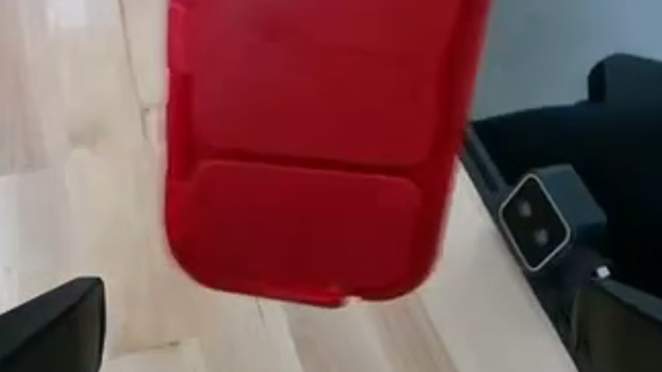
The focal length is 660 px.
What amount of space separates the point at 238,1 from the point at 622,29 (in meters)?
2.048

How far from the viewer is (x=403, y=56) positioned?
9.7 centimetres

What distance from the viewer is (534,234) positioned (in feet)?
1.205

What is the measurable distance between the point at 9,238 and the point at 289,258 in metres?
0.286

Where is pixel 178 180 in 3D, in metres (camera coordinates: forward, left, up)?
(0.107, 0.025, 0.001)

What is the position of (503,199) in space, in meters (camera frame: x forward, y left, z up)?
(0.394, -0.100, -0.008)

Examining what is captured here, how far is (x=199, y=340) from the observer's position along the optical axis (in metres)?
0.330

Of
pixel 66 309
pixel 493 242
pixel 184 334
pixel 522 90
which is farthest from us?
pixel 522 90

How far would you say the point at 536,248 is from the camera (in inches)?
14.45

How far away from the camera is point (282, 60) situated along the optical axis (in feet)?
0.321

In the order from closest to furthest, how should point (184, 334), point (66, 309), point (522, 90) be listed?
point (66, 309)
point (184, 334)
point (522, 90)

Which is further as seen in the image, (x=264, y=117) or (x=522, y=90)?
(x=522, y=90)

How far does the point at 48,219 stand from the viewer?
35.3 cm

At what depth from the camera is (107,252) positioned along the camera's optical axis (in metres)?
0.348

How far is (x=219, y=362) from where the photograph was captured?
32.5cm

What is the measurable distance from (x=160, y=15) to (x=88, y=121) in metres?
0.105

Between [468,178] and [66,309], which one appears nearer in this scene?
[66,309]

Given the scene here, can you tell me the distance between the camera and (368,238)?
0.108m

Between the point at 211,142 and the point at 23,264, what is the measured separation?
0.276m

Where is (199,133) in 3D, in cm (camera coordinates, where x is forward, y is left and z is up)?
(10.3, 2.1, 0.8)

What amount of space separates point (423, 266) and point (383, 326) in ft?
0.812

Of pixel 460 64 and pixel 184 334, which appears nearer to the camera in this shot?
pixel 460 64

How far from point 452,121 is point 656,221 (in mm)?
580
